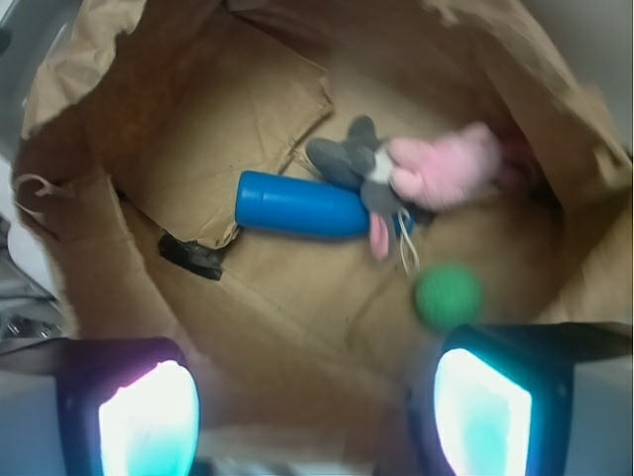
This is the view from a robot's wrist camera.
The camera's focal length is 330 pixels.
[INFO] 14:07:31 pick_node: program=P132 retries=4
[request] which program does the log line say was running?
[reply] The log line says program P132.
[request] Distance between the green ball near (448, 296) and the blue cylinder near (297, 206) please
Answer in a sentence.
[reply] The actual distance between the green ball near (448, 296) and the blue cylinder near (297, 206) is close to 123 millimetres.
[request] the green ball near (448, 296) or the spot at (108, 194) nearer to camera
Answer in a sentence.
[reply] For the green ball near (448, 296) versus the spot at (108, 194), closer to the camera is the spot at (108, 194).
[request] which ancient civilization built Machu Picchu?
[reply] The Inca
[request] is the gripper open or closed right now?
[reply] It's open, with a wide gap between the two fingers.
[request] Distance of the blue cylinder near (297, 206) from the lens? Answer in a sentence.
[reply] Along the camera's viewing axis, the blue cylinder near (297, 206) is 208 millimetres out.
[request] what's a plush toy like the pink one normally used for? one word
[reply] Play
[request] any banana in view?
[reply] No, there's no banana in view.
